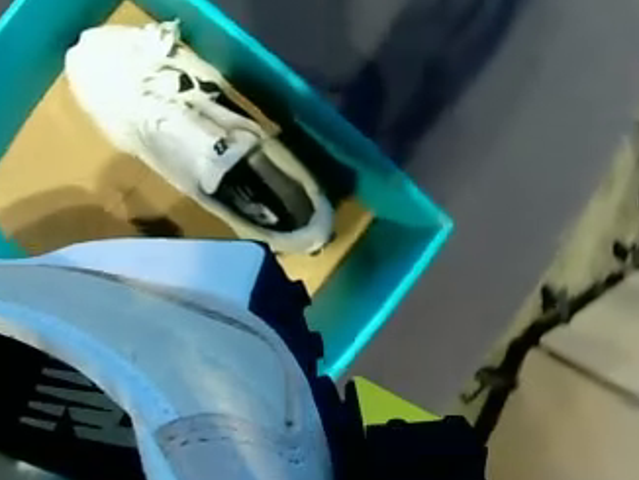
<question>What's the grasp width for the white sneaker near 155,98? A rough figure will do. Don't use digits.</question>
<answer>Eight centimetres</answer>
